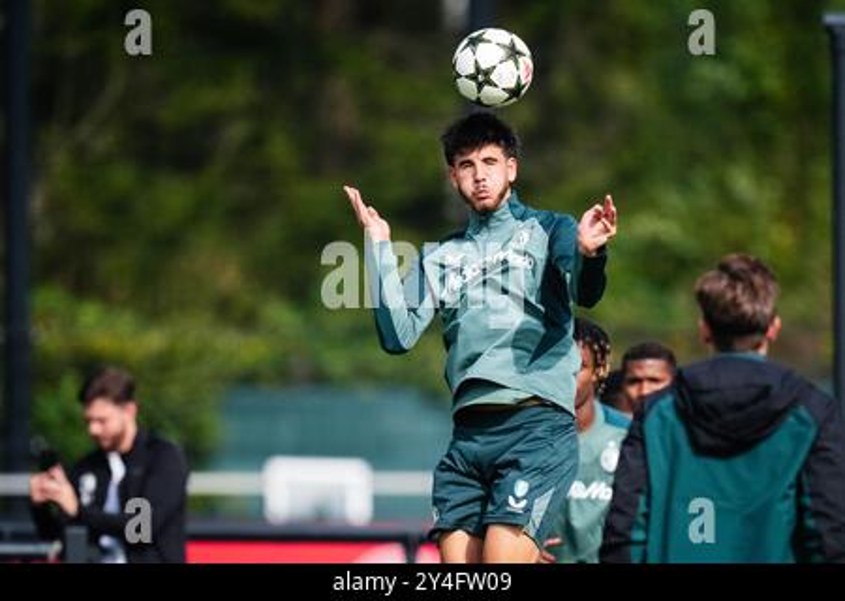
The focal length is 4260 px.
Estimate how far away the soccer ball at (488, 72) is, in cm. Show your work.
Edge pixels: (452, 67), (533, 67)
Physical span ~ 26.9 cm
Span in pixels = 533 - 452 = 81 px
Depth = focal length * physical span / span in pixels = 4260 * 26.9 / 81 = 1414.7 cm
